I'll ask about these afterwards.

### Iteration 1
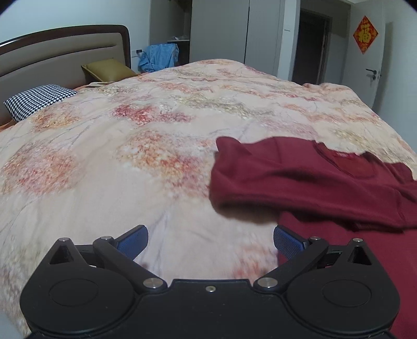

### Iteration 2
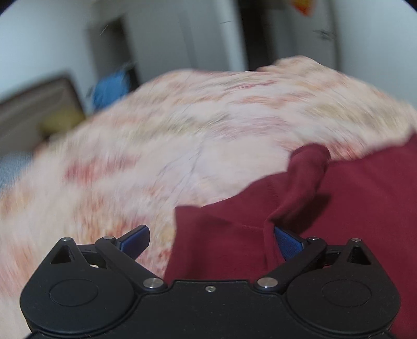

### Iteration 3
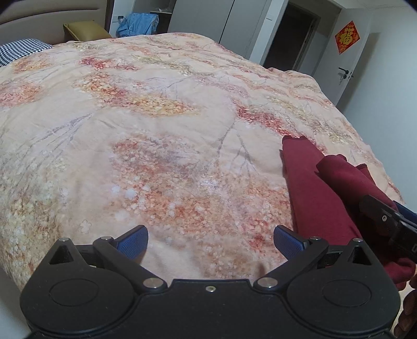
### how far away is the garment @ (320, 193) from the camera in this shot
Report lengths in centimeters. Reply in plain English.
It's roughly 21.8cm from the lens.

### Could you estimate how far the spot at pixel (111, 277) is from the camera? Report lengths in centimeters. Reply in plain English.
The camera is 5.8cm from the spot at pixel (111, 277).

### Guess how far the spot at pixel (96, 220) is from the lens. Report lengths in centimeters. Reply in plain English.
About 14.5cm from the camera.

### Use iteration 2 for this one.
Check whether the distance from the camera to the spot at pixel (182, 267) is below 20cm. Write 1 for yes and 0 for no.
1

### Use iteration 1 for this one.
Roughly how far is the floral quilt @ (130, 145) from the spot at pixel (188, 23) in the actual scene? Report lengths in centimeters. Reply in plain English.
About 358.6cm, straight-line.

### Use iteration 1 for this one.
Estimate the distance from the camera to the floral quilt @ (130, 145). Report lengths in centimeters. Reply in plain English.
Roughly 31.3cm from the viewpoint.

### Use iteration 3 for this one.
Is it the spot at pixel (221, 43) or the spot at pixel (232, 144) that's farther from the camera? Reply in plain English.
That would be the spot at pixel (221, 43).

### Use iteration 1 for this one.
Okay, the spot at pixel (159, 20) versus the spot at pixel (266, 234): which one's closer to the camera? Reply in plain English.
I'd say the spot at pixel (266, 234).

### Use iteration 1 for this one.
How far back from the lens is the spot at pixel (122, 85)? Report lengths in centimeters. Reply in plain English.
That's 74.5cm.

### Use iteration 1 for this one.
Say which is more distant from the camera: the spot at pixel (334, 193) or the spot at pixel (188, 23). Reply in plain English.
It would be the spot at pixel (188, 23).

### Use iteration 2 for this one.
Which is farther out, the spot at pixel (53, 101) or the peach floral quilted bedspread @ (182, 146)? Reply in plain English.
the spot at pixel (53, 101)

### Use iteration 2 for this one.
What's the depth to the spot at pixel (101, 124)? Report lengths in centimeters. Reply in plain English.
About 75.2cm from the camera.

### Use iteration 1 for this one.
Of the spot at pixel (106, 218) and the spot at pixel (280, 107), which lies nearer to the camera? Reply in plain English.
The spot at pixel (106, 218) is closest.

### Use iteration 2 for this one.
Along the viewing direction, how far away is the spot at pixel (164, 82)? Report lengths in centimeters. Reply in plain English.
Roughly 124.4cm from the viewpoint.

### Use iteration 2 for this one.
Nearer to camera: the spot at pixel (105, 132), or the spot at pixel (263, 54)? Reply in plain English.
The spot at pixel (105, 132), it seems.

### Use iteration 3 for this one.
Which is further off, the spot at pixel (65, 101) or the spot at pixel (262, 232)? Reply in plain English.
It would be the spot at pixel (65, 101).

